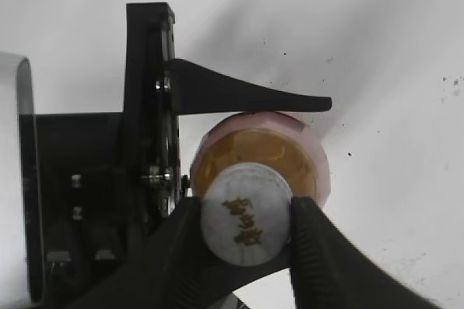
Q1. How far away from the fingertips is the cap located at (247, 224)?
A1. 1.9 cm

